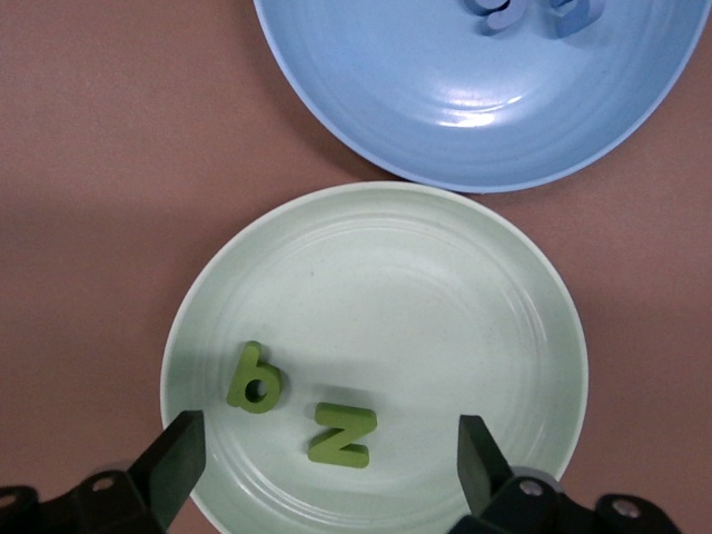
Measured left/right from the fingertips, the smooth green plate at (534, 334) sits 0.10 m to the right.
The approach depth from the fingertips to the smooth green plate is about 0.05 m.
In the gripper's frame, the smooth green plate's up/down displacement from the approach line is 0.03 m up.
